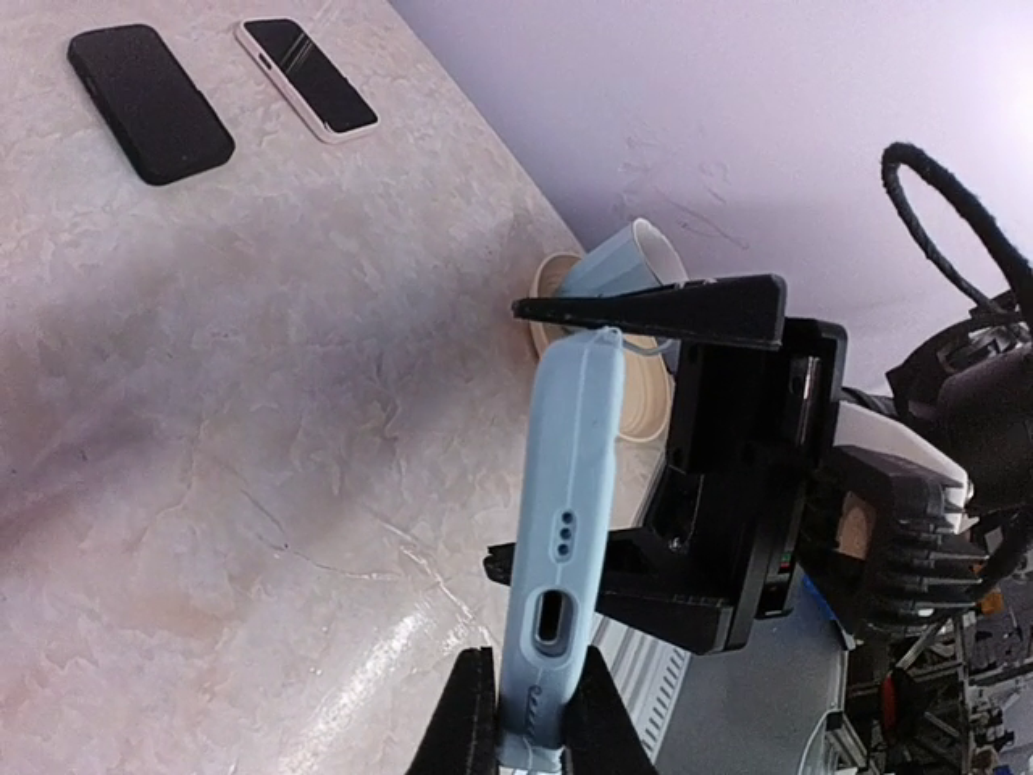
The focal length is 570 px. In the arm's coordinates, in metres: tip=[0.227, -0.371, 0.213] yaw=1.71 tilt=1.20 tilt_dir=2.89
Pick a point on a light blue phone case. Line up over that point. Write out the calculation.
Light blue phone case: at (578, 380)
Where the gripper would land: (220, 678)
Gap right in the picture: about -0.025 m (measured in the arm's xy plane; from this camera angle, the point appears right of the landing spot)
Gap up in the picture: about 0.033 m
Picture right, in the arm's axes = (cos(yaw), sin(yaw)) = (cos(1.71), sin(1.71)) = (-0.139, 0.990)
Picture up, in the arm's axes = (-sin(yaw), cos(yaw)) = (-0.990, -0.139)
Move = gap right * picture right + gap up * picture up = -0.025 * (-0.139, 0.990) + 0.033 * (-0.990, -0.139) = (-0.029, -0.029) m
Target = tip + move = (0.227, -0.371) + (-0.029, -0.029) = (0.198, -0.400) m
Distance to move = sqrt((-0.029)^2 + (-0.029)^2) = 0.041 m
Lined up already (within 0.02 m)? 0.041 >= 0.02, so no
